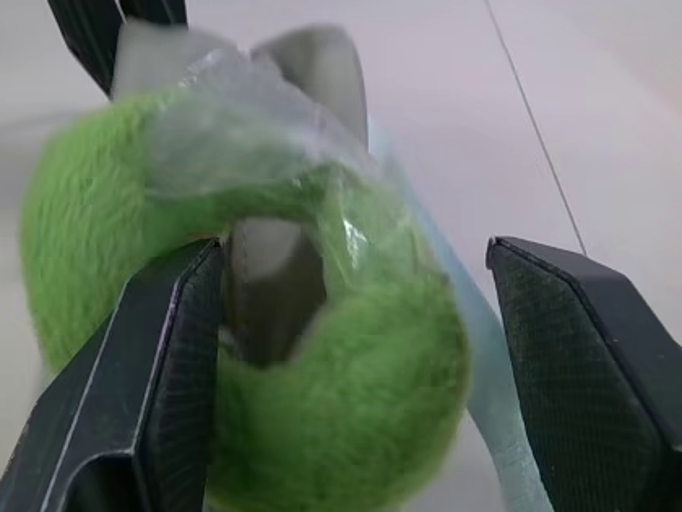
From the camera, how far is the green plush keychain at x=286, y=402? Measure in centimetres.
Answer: From where the picture was taken, the green plush keychain at x=286, y=402 is about 8.9 cm away.
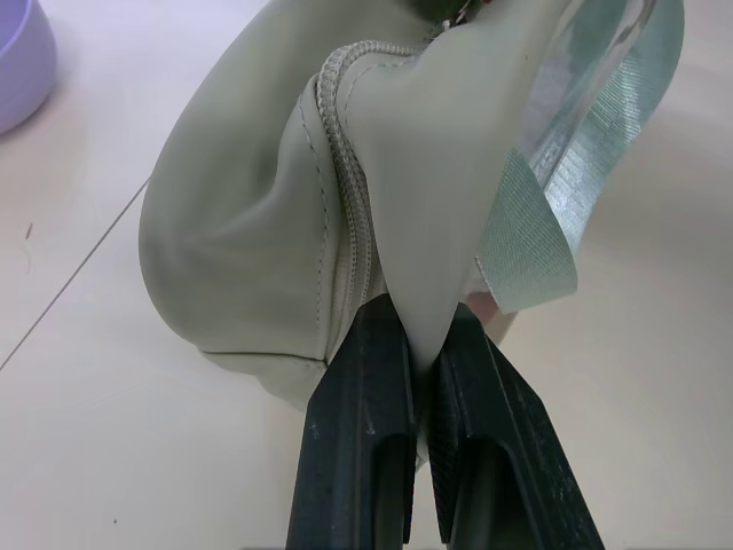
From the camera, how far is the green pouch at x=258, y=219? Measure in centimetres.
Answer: From where the picture was taken, the green pouch at x=258, y=219 is about 10.2 cm away.
